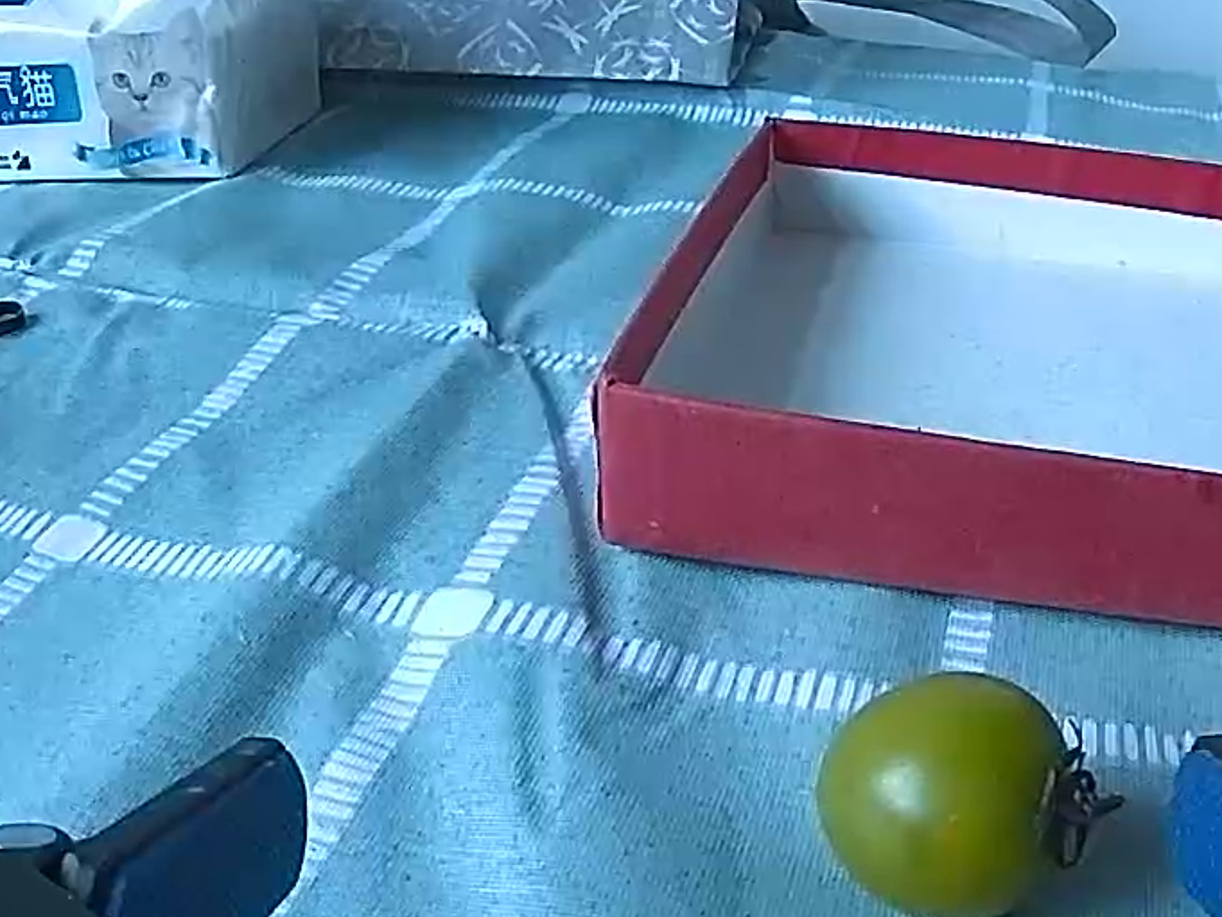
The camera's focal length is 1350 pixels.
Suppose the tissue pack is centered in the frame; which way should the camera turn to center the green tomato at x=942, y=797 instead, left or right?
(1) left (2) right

(2) right

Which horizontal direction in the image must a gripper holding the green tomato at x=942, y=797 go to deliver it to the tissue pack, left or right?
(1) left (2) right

(1) left

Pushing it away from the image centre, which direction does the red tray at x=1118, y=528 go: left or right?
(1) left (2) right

(2) right

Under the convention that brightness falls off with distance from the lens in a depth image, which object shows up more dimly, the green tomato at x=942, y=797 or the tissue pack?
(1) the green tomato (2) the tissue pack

(2) the tissue pack

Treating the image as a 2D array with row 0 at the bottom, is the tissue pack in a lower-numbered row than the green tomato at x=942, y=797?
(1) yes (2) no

(2) no

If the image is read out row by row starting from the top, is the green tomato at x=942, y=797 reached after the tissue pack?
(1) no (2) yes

(2) yes

